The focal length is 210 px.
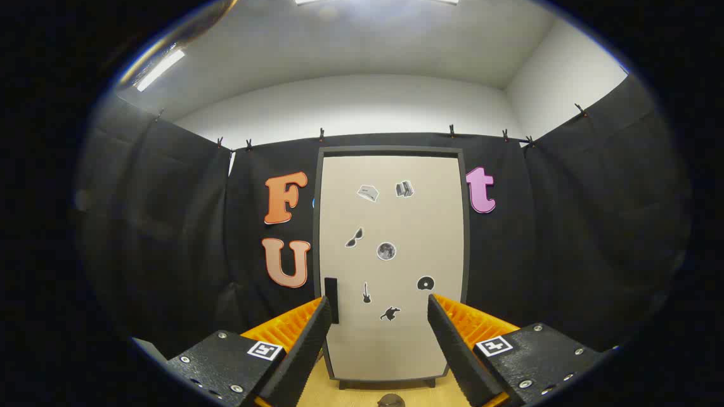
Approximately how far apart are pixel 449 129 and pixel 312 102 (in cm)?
126.2

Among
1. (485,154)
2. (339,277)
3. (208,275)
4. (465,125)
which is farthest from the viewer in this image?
(465,125)

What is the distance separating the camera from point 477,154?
3.376ft

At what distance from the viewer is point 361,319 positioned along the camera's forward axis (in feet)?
1.39

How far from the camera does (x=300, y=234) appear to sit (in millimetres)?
1013

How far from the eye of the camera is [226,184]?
45.36 inches

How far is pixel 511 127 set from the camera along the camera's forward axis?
142.9 centimetres

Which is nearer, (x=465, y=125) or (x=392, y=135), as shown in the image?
(x=392, y=135)

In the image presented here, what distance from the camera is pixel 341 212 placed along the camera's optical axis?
491 millimetres

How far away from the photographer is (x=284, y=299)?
36.47 inches

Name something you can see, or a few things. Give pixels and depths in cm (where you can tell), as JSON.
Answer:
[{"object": "tall shoe cabinet", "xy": [390, 229], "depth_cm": 46.8}, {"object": "black handle", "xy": [331, 300]}]

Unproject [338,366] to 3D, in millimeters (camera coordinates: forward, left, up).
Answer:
(398, 79, -511)

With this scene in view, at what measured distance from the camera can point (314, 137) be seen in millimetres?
1222

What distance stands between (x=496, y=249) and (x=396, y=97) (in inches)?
62.20

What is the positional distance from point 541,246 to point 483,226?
1.374ft

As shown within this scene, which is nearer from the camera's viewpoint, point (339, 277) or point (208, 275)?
point (339, 277)

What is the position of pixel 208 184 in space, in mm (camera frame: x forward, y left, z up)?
(992, 924, 139)

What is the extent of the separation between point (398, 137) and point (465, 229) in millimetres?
827
